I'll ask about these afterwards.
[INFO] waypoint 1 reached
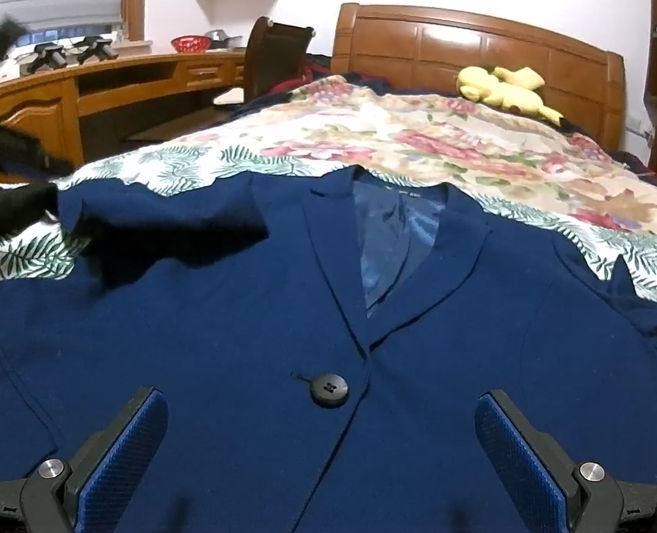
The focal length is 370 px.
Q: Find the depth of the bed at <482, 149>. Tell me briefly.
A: The camera sees the bed at <482, 149> at a depth of 887 mm.
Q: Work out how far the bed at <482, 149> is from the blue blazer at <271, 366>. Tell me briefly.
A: From the bed at <482, 149> to the blue blazer at <271, 366> it is 897 mm.
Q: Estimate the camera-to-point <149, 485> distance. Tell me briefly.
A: The camera is separated from point <149, 485> by 119 mm.
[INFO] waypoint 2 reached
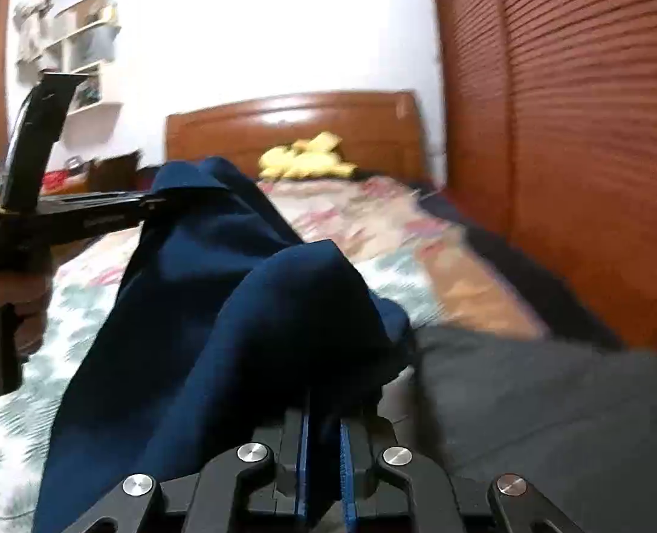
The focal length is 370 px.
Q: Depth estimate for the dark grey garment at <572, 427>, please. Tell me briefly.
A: The dark grey garment at <572, 427> sits 211 mm from the camera.
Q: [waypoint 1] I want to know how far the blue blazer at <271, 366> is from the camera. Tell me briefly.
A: The distance from the camera to the blue blazer at <271, 366> is 195 mm.
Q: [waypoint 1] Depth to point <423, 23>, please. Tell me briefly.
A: The camera is separated from point <423, 23> by 1508 mm.
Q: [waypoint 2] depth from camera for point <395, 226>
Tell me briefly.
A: Relative to the camera, point <395, 226> sits at a depth of 986 mm.
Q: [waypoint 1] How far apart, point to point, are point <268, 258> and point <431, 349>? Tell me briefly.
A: In the real scene, point <268, 258> and point <431, 349> are separated by 150 mm, point to point.
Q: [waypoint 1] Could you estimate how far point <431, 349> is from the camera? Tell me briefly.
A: Point <431, 349> lies at roughly 223 mm from the camera.
